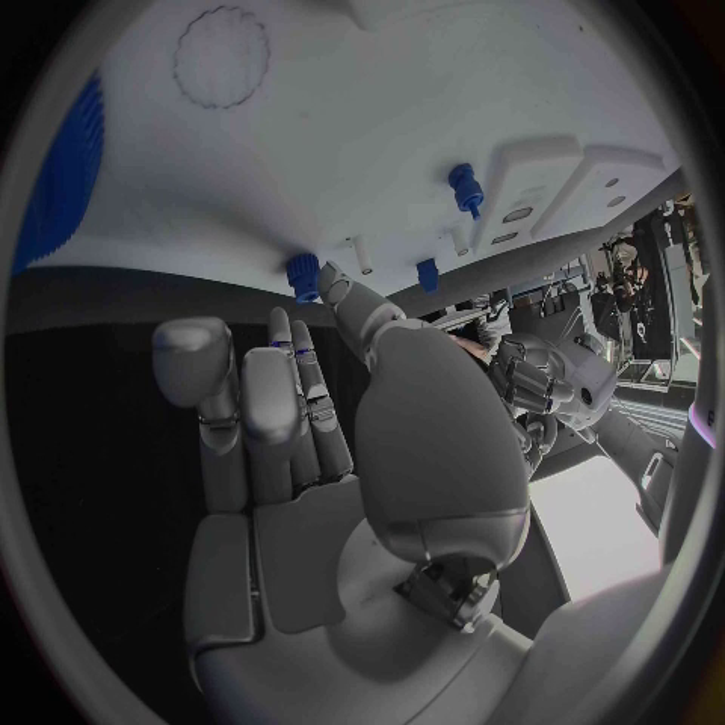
Euclidean point (490, 299)–point (443, 197) (inches):
64
point (215, 245) distance from lens (inches):
3
point (443, 197) camera range (inches):
4
